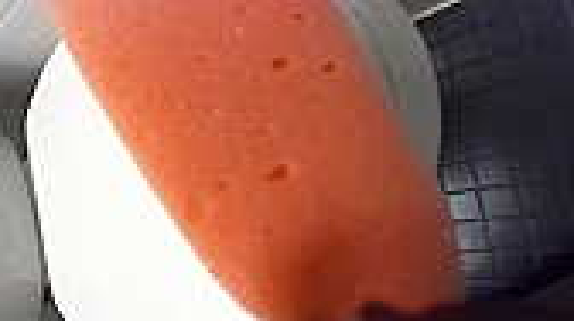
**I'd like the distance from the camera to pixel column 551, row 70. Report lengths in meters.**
0.451 meters

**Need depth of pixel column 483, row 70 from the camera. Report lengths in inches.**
19.6 inches

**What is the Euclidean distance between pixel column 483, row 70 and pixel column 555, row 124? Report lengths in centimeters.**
13.3 centimeters

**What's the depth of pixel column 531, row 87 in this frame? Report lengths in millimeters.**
465 millimeters

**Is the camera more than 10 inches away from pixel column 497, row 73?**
yes

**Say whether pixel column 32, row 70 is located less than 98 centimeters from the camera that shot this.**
yes

